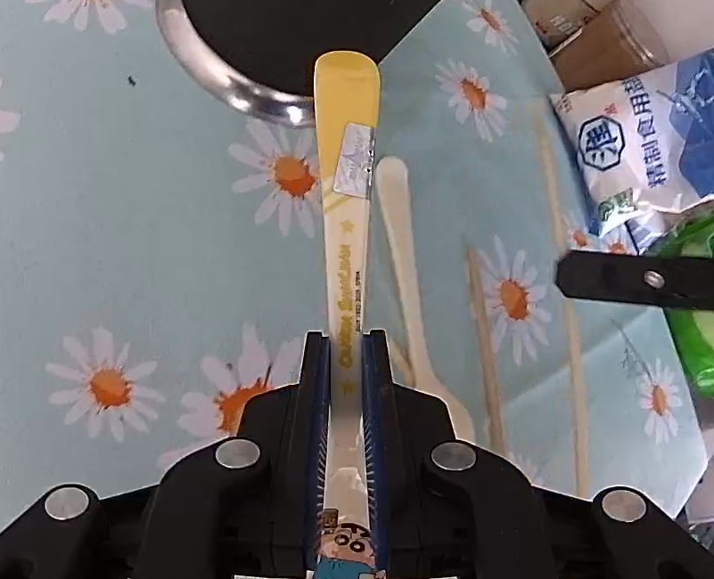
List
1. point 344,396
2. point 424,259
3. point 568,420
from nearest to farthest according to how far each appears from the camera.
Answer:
point 344,396 → point 424,259 → point 568,420

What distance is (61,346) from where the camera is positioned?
6.28 inches

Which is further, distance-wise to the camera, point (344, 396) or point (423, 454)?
point (344, 396)

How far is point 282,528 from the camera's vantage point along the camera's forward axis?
72mm

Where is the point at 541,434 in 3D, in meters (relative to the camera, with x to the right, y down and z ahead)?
(0.094, 0.076, 0.265)

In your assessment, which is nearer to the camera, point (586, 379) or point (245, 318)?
point (245, 318)

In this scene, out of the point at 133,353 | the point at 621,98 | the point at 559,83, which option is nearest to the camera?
the point at 133,353

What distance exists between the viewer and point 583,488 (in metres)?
0.271

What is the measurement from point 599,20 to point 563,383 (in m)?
0.273

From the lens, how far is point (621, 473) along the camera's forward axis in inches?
11.53

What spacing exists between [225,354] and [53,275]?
66 mm

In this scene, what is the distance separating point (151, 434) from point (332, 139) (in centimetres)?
11.3

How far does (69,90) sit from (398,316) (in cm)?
16.6

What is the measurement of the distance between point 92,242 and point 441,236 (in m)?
0.164

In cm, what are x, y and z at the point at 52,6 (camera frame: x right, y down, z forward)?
(-13.2, -11.7, 18.6)

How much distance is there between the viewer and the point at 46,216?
0.549 feet

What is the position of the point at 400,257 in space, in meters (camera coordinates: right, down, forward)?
(0.019, -0.014, 0.245)

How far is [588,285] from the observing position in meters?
0.196

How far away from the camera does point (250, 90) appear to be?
0.731 feet

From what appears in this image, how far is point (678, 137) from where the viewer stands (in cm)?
33.8

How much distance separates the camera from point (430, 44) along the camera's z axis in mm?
319

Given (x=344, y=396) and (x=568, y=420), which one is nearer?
(x=344, y=396)

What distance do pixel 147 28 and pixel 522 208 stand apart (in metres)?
0.228
